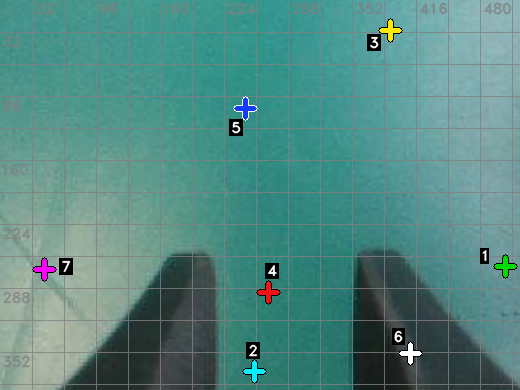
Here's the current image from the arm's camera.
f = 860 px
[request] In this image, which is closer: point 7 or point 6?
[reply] That would be point 6.
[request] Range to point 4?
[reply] About 0.283 m from the camera.
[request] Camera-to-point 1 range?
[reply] It's 0.271 m away.
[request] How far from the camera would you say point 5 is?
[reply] 0.283 m.
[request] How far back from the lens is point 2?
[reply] I'd estimate 0.284 m.
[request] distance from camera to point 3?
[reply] Depth: 0.275 m.
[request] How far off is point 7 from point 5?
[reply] Approximately 0.086 m.
